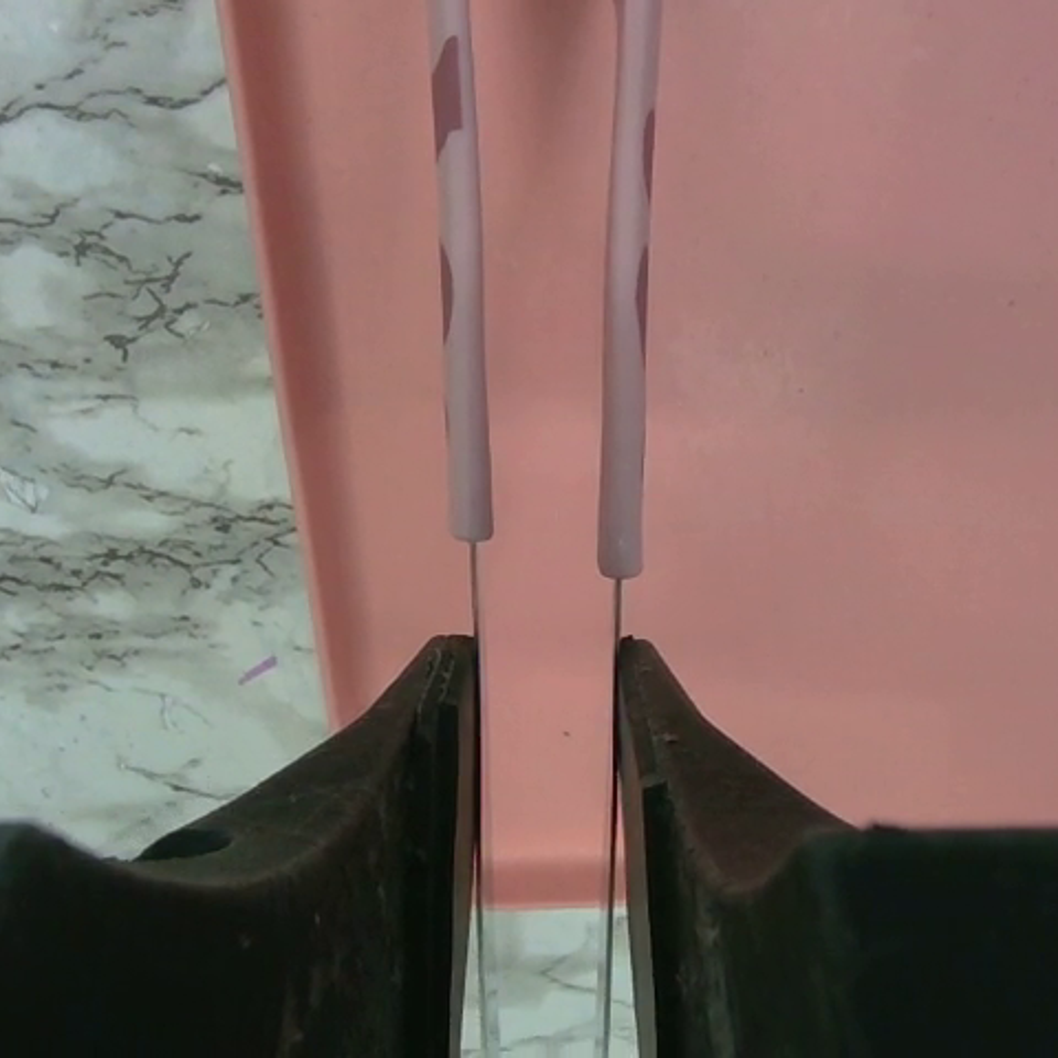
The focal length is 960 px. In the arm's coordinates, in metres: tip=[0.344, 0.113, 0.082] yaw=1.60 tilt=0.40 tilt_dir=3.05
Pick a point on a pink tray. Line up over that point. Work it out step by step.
Pink tray: pixel (1054, 225)
Where the gripper would land: (544, 487)
Error right in the picture ≈ 0.100 m
Error up in the picture ≈ 0.053 m
Picture right, in the arm's axes = (cos(yaw), sin(yaw)) = (cos(1.60), sin(1.60)) = (-0.029, 1.000)
Picture up, in the arm's axes = (-sin(yaw), cos(yaw)) = (-1.000, -0.029)
Move = error right * picture right + error up * picture up = 0.100 * (-0.029, 1.000) + 0.053 * (-1.000, -0.029) = (-0.056, 0.098) m
Goal = tip + move = (0.344, 0.113) + (-0.056, 0.098) = (0.288, 0.211) m
Distance to move = sqrt((-0.056)^2 + 0.098^2) = 0.113 m
Lined up before the move (within 0.02 m)? 0.113 >= 0.02, so no
